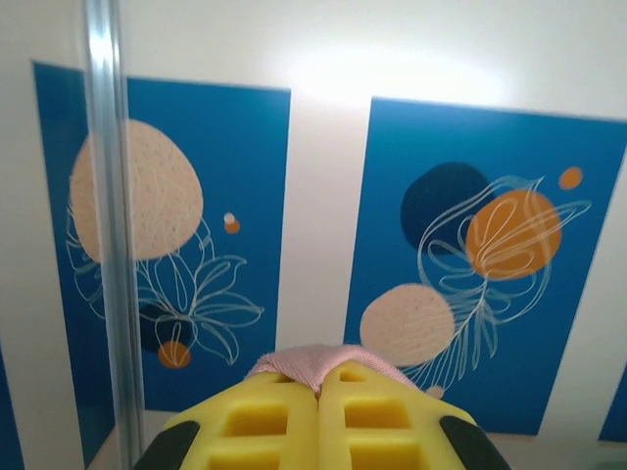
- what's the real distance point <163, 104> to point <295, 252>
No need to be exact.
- 31 centimetres
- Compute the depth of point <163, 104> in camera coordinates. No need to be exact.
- 58 centimetres
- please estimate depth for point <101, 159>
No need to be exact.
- 57 centimetres
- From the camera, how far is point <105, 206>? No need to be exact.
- 60 centimetres
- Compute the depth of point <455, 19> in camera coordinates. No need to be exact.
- 55 centimetres
